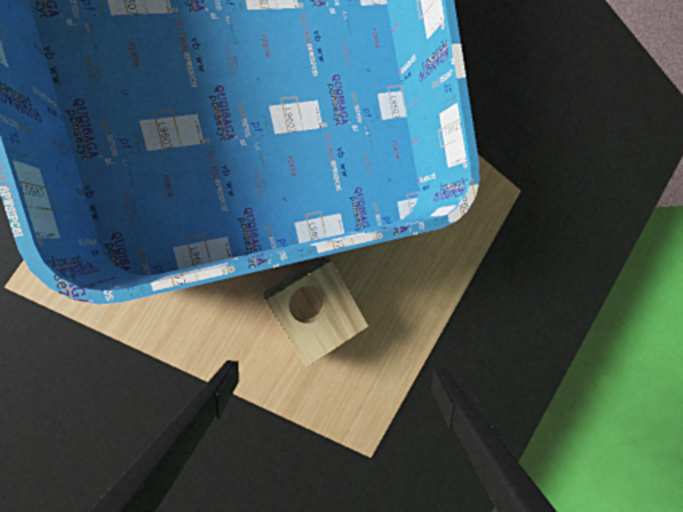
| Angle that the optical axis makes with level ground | 74 deg |
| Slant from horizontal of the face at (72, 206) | 90 deg |
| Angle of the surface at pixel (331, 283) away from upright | 90 deg |
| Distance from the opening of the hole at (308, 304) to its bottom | 1.3 cm |
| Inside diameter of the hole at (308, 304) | 3.1 cm |
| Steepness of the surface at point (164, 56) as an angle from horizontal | 0 deg |
